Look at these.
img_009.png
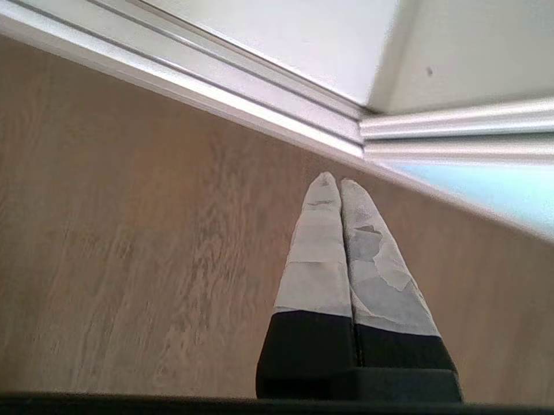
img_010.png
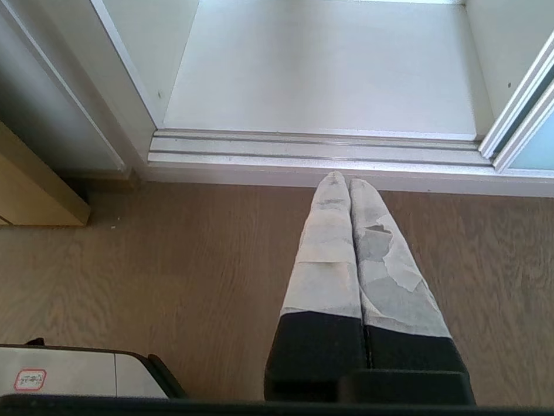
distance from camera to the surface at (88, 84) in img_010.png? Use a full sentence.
The surface at (88, 84) in img_010.png has a depth from the camera of 649 mm.
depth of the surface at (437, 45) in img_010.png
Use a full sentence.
By my estimate, the surface at (437, 45) in img_010.png is 972 mm from the camera.
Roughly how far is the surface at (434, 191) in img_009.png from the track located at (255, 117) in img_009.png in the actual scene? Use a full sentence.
The actual distance between the surface at (434, 191) in img_009.png and the track located at (255, 117) in img_009.png is close to 471 mm.
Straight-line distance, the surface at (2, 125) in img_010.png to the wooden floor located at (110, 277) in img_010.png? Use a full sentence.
Between the surface at (2, 125) in img_010.png and the wooden floor located at (110, 277) in img_010.png, the distance is 339 mm.
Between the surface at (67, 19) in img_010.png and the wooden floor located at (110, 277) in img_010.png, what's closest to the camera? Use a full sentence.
Of the two, the surface at (67, 19) in img_010.png and the wooden floor located at (110, 277) in img_010.png, the one nearest the camera is the surface at (67, 19) in img_010.png.
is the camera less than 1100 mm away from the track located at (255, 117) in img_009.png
Yes
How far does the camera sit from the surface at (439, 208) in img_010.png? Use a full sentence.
The distance from the camera to the surface at (439, 208) in img_010.png comes out to 827 mm.
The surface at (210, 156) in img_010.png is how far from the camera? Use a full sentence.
From the lens, the surface at (210, 156) in img_010.png is about 850 mm away.
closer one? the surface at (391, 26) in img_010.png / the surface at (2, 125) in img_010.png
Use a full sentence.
Between the surface at (2, 125) in img_010.png and the surface at (391, 26) in img_010.png, the nearer to the camera turns out to be the surface at (2, 125) in img_010.png.
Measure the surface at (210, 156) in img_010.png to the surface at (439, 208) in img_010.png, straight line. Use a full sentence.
The real-world distance between the surface at (210, 156) in img_010.png and the surface at (439, 208) in img_010.png is approximately 529 mm.
